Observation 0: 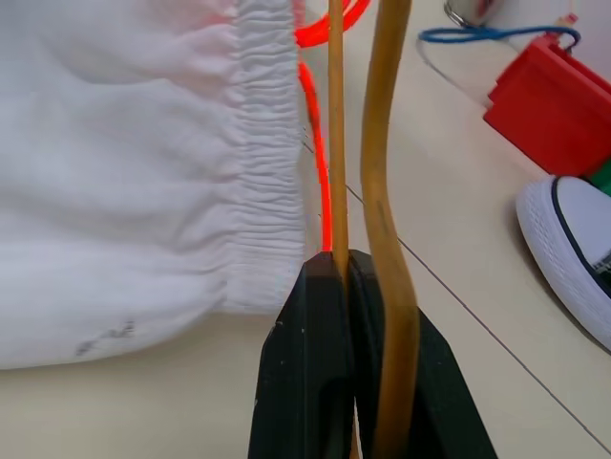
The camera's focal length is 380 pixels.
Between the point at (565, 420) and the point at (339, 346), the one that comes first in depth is the point at (339, 346).
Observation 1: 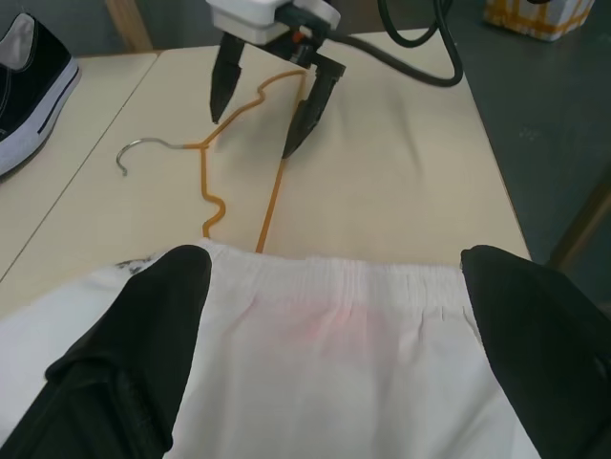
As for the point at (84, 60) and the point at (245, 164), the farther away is the point at (84, 60).
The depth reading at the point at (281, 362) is 0.202 metres.
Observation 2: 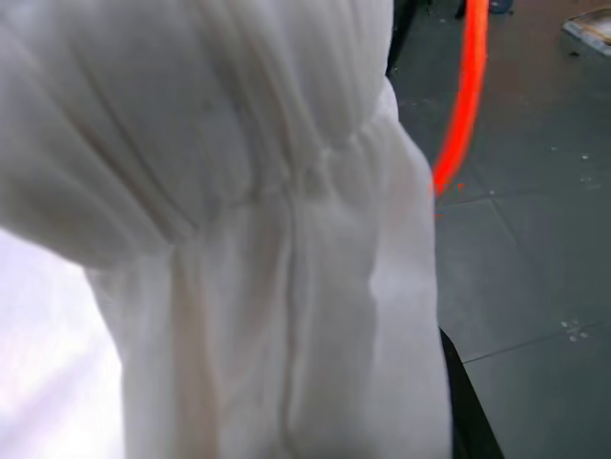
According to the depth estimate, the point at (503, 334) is 0.960 metres from the camera.
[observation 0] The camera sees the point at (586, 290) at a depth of 0.233 metres.
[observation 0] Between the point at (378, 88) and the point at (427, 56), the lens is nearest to the point at (378, 88).
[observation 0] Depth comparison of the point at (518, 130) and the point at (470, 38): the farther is the point at (470, 38).
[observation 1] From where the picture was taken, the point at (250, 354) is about 0.206 metres away.
